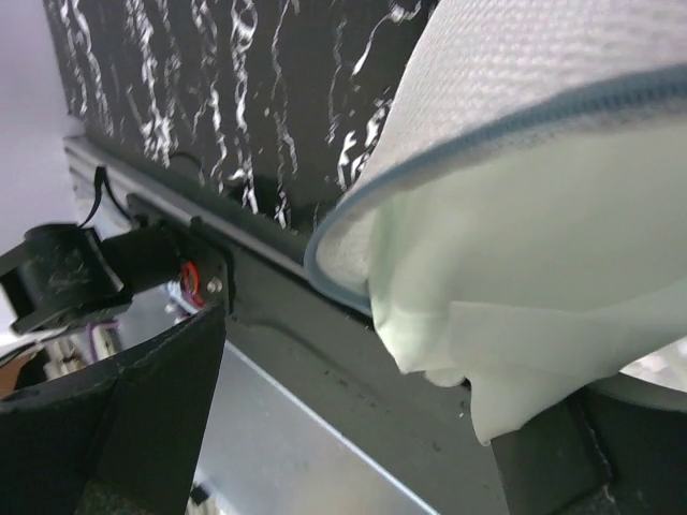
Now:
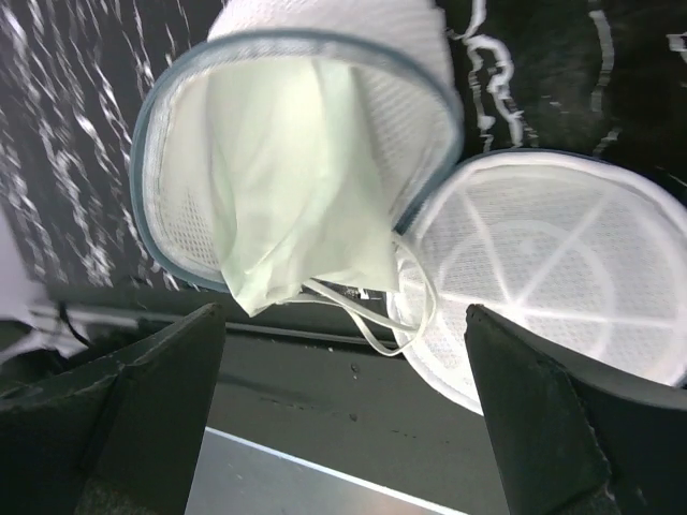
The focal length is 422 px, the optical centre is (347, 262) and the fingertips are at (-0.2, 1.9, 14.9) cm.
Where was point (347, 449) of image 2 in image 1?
[413, 466]
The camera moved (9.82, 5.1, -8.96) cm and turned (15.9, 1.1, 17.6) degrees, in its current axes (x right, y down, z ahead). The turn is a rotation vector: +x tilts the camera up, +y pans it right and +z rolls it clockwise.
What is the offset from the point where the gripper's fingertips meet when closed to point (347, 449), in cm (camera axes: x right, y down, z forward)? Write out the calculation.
Same point in image 1: (413, 466)
Lens distortion: small
With the camera's turn undone = (413, 466) rotated by (-15.9, -1.1, -17.6) degrees = (506, 597)
Shift in x = 506 - 347 = 159 px
Pixels from centre = 506 - 347 = 159 px
Depth = (focal length · move right - pixels from centre · move ahead) / shift = (422 · 9.82 - 159 · (-8.96)) / 159 = (4144.04 - (-1424.64)) / 159 = 5568.68 / 159 = 35.0 cm
Right of the camera = (x - centre x) · depth / focal length = (347 - 347) · 35.0 / 422 = 0.0 cm
Down from the camera = (y - centre y) · depth / focal length = (449 - 262) · 35.0 / 422 = 15.5 cm
Offset = (right, down, depth) - fingertips = (0.0, 15.5, 35.0) - (-0.2, 1.9, 14.9) = (0.2, 13.6, 20.1) cm
Between the fingers? no
